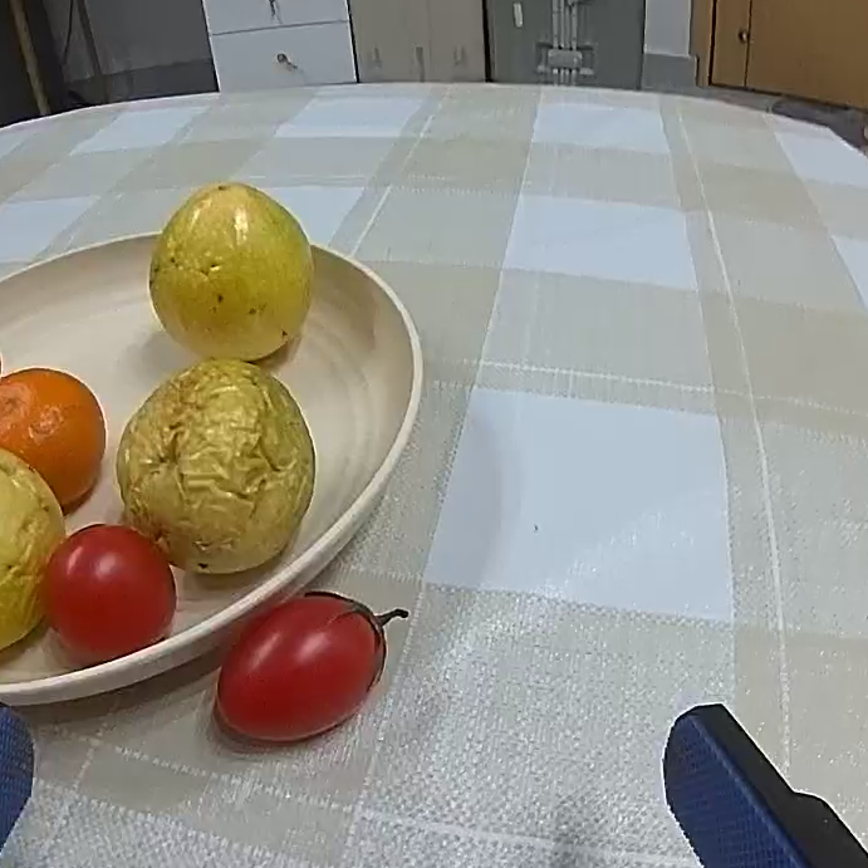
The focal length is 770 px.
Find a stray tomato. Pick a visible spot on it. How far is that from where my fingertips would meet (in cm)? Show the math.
Where the fingertips would meet: at (355, 714), depth ≈ 12.9 cm
Stray tomato: at (299, 667), depth ≈ 16.6 cm
Forward = object depth - fingertip depth = 16.6 - 12.9 = 3.7 cm
Right of the fingertips ≈ -1.2 cm
Down from the fingertips ≈ 0.0 cm
Straight-line distance = √(forward² + right² + down²) = √(3.7² + (-1.2)² + 0.0²) = 3.9 cm
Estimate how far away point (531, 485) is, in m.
0.230
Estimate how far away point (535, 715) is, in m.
0.177
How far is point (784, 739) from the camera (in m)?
0.162
